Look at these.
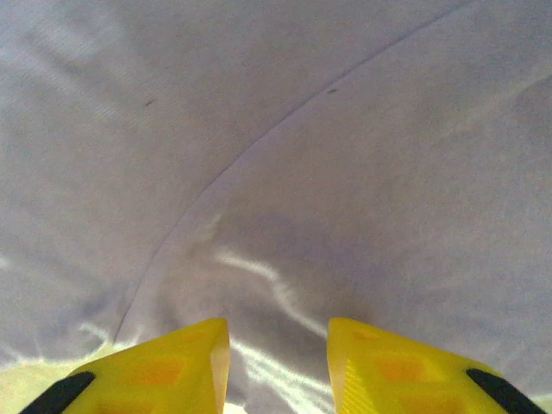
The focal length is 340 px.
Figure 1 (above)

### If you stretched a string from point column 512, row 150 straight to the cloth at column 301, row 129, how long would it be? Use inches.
Between point column 512, row 150 and the cloth at column 301, row 129, the distance is 2.1 inches.

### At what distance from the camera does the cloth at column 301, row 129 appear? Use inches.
Judging by eye, the cloth at column 301, row 129 is 3.3 inches from the camera.

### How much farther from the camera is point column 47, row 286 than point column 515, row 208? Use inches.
The extra depth of point column 47, row 286 over point column 515, row 208 is 1.1 inches.

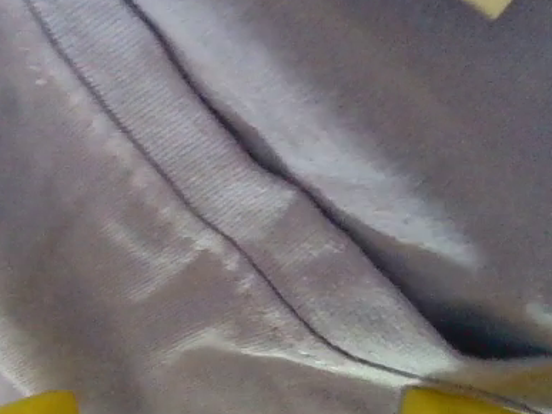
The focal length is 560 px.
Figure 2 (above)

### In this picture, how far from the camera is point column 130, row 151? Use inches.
Looking through the camera, point column 130, row 151 is about 3.3 inches away.

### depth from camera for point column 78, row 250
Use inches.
Seen from the camera, point column 78, row 250 lies at a depth of 3.7 inches.

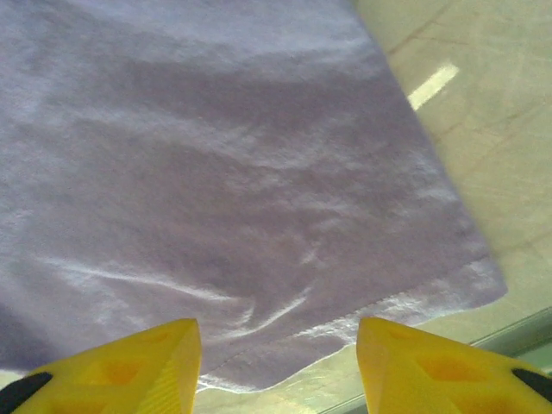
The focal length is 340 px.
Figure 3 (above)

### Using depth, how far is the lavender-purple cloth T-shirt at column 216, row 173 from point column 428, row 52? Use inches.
The 3D distance between the lavender-purple cloth T-shirt at column 216, row 173 and point column 428, row 52 comes to 2.5 inches.

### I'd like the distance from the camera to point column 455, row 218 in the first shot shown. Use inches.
Looking through the camera, point column 455, row 218 in the first shot shown is about 3.8 inches away.

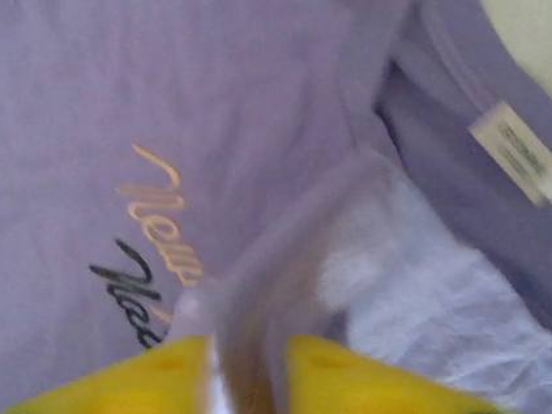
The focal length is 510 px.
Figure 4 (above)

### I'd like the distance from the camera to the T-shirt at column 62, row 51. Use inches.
The depth at the T-shirt at column 62, row 51 is 10.5 inches.

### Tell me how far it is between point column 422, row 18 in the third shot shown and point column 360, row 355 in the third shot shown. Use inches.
The distance separating point column 422, row 18 in the third shot shown and point column 360, row 355 in the third shot shown is roughly 3.3 inches.

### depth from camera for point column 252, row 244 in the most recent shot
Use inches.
The distance between the camera and point column 252, row 244 in the most recent shot comes out to 10.1 inches.

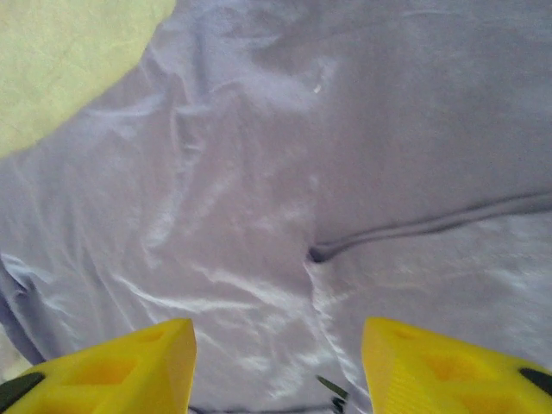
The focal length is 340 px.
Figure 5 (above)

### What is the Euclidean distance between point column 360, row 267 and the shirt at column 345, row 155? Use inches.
Measured point to point, point column 360, row 267 and the shirt at column 345, row 155 are 2.1 inches apart.

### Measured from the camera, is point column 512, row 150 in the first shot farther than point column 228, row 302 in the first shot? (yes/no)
no

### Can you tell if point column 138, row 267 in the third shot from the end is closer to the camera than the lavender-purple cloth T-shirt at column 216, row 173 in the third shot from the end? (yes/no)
no

